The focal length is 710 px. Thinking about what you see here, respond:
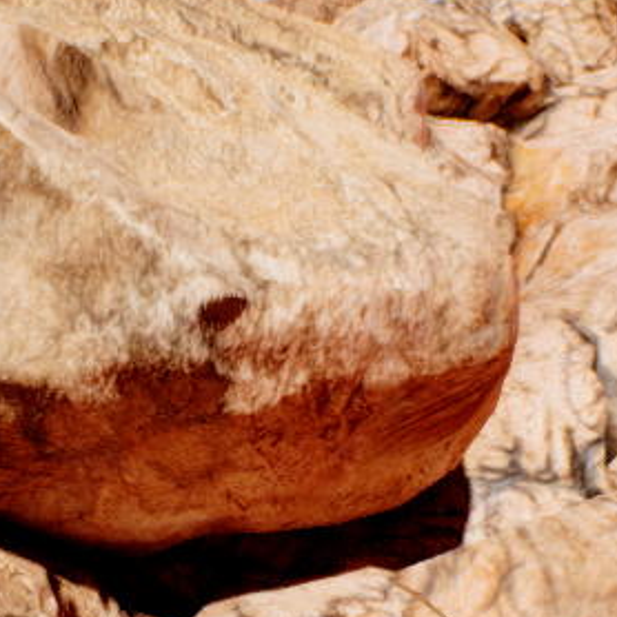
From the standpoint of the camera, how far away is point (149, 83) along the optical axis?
26.0 ft

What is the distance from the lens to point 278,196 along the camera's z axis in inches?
266

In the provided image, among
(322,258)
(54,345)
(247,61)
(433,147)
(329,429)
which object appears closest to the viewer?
(54,345)

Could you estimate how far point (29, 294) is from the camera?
536 cm

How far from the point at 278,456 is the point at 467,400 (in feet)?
6.06

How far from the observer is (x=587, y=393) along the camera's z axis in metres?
11.3

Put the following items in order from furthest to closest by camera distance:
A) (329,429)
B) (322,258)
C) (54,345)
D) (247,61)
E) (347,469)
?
(247,61) → (347,469) → (329,429) → (322,258) → (54,345)

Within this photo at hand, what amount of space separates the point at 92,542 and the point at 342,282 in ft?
17.8

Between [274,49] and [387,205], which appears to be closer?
[387,205]

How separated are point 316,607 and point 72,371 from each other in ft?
13.7

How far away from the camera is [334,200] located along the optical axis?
22.0ft

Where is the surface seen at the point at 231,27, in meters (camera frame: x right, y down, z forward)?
(-1.29, -4.21, 11.83)

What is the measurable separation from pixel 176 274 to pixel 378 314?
1613 mm

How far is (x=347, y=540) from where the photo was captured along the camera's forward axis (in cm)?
968

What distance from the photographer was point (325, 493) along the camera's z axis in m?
7.65

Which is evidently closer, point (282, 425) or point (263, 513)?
point (282, 425)

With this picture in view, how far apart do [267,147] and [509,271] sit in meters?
2.61

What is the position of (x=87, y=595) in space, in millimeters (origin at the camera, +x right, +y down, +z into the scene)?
(-2754, 3584, 8127)

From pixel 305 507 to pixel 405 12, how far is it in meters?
18.0

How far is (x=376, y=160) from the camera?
8.18m

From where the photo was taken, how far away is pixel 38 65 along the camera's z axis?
22.9 feet

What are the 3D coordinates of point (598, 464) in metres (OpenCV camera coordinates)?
(4.09, 2.33, 10.66)

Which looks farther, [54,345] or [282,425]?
[282,425]
